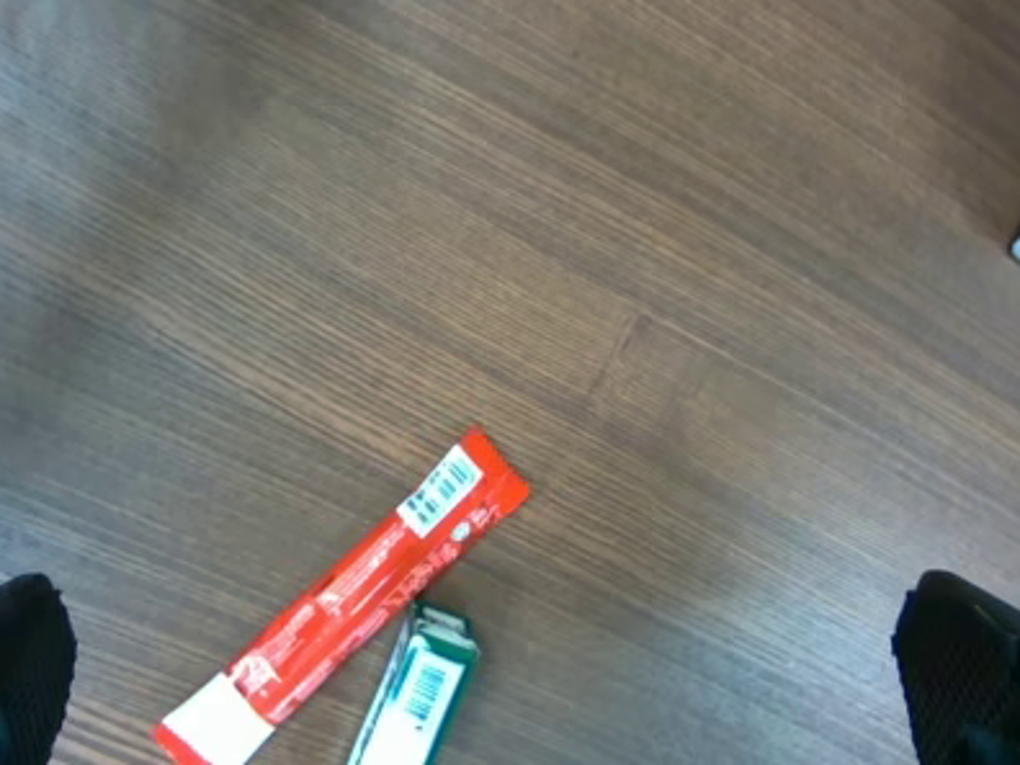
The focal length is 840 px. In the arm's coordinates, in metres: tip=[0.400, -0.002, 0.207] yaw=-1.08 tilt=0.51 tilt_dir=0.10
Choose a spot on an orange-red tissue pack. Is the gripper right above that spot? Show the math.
Orange-red tissue pack: pixel (215, 730)
Going straight down, the gripper lands at: (357, 421)
Gap right in the picture ≈ -0.050 m
Gap up in the picture ≈ -0.110 m
Picture right, in the arm's axes = (cos(yaw), sin(yaw)) = (cos(-1.08), sin(-1.08)) = (0.471, -0.882)
Picture up, in the arm's axes = (-sin(yaw), cos(yaw)) = (0.882, 0.471)
Move = gap right × picture right + gap up × picture up = -0.050 × (0.471, -0.882) + (-0.110) × (0.882, 0.471) = (-0.121, -0.008) m
New position = tip + move = (0.400, -0.002) + (-0.121, -0.008) = (0.279, -0.010) m
Distance to move = √((-0.121)² + (-0.008)²) = 0.121 m
Lined up (within 0.02 m)? 0.121 ≥ 0.02, so no
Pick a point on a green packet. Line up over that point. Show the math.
Green packet: pixel (431, 658)
Going straight down, the gripper lands at: (357, 421)
Gap right in the picture ≈ 0.023 m
Gap up in the picture ≈ -0.077 m
Picture right, in the arm's axes = (cos(yaw), sin(yaw)) = (cos(-1.08), sin(-1.08)) = (0.471, -0.882)
Picture up, in the arm's axes = (-sin(yaw), cos(yaw)) = (0.882, 0.471)
Move = gap right × picture right + gap up × picture up = 0.023 × (0.471, -0.882) + (-0.077) × (0.882, 0.471) = (-0.057, -0.057) m
New position = tip + move = (0.400, -0.002) + (-0.057, -0.057) = (0.343, -0.059) m
Distance to move = √((-0.057)² + (-0.057)²) = 0.081 m
Lined up before the move (within 0.02 m)? 0.081 ≥ 0.02, so no
